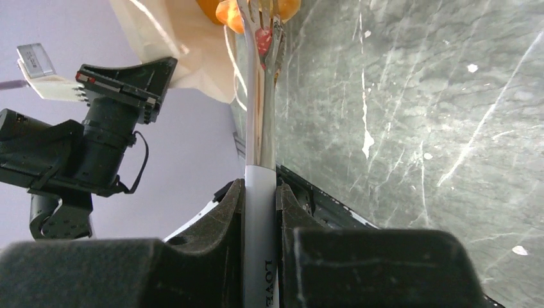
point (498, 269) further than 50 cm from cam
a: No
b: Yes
a: No
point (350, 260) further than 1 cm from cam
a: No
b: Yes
b: Yes
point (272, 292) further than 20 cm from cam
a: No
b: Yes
a: No
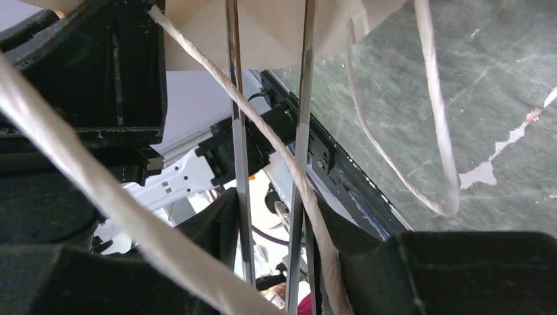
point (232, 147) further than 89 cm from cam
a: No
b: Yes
a: No
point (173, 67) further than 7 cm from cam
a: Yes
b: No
a: Yes
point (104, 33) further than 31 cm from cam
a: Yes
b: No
b: No
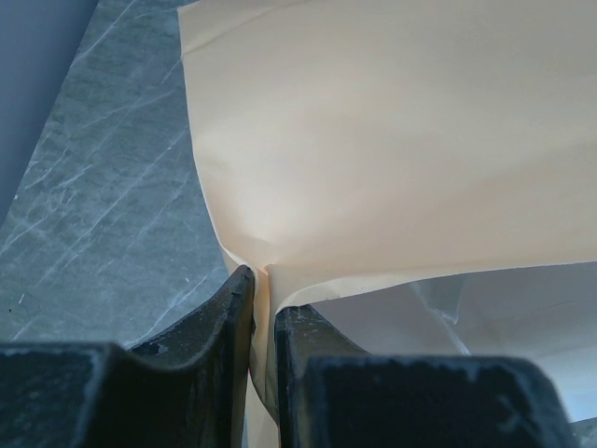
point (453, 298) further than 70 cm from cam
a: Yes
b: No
b: No
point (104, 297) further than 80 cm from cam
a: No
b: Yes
a: No
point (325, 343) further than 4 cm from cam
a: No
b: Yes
b: Yes
